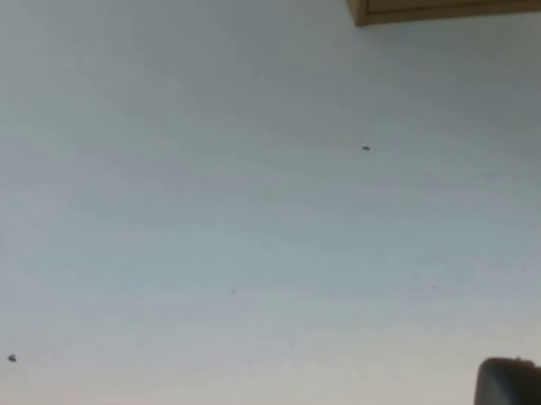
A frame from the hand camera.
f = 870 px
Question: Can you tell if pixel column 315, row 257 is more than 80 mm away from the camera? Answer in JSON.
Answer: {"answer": true}

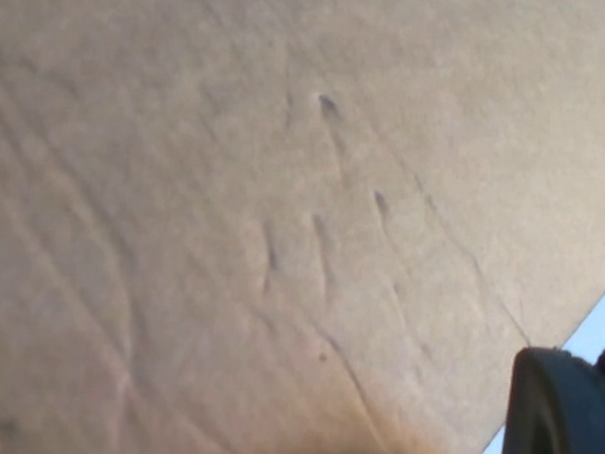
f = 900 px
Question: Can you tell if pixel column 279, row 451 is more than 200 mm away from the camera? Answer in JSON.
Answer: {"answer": false}

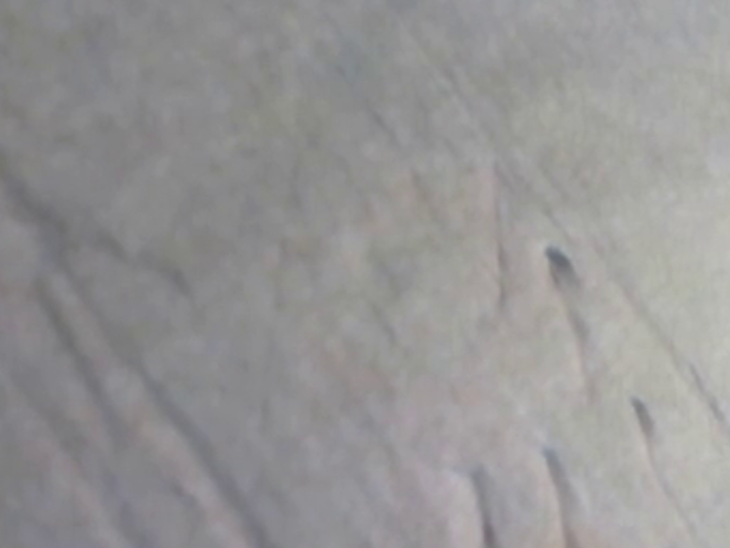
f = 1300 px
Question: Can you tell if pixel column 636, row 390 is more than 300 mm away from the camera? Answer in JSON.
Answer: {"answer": false}

